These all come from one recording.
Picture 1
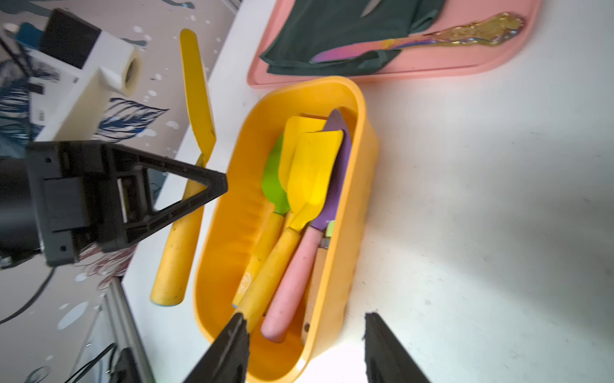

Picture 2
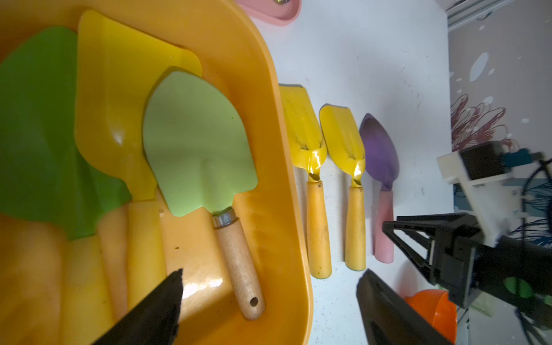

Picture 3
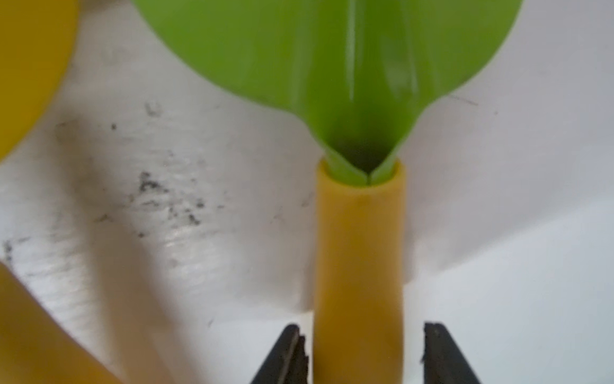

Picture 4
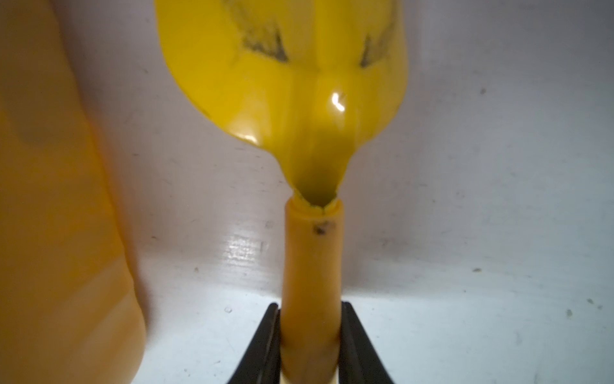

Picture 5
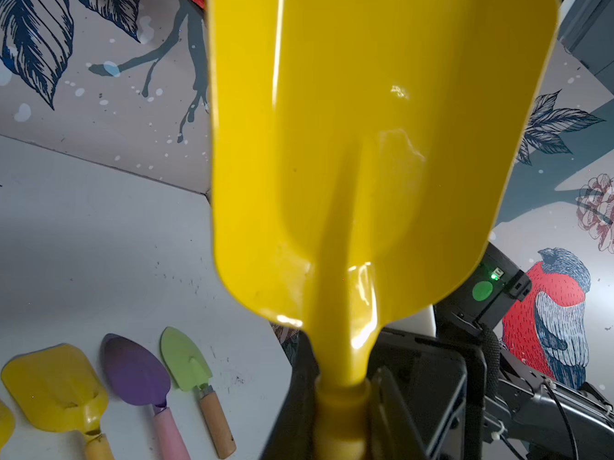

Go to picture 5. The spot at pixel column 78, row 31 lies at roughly 17.7 inches from the camera.
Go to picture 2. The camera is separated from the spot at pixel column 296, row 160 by 7.5 inches.
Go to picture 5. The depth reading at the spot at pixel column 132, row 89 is 22.2 inches.
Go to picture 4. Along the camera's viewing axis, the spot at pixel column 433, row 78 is 3.1 inches out.
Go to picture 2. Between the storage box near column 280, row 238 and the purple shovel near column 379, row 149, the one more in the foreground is the storage box.
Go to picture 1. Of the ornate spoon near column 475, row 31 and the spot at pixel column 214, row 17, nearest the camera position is the ornate spoon near column 475, row 31.
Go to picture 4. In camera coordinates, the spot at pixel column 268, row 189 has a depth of 3.5 inches.
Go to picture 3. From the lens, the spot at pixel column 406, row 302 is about 4.5 inches away.
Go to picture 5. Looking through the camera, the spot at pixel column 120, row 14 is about 18.1 inches away.
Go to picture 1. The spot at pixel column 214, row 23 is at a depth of 23.3 inches.
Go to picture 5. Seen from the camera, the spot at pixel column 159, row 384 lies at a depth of 16.3 inches.
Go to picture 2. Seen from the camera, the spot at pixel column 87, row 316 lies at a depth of 4.1 inches.
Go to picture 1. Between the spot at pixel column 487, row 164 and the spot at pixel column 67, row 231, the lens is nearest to the spot at pixel column 67, row 231.
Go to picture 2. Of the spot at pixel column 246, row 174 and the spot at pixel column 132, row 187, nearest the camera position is the spot at pixel column 132, row 187.
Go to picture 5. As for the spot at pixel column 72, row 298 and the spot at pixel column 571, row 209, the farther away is the spot at pixel column 571, row 209.
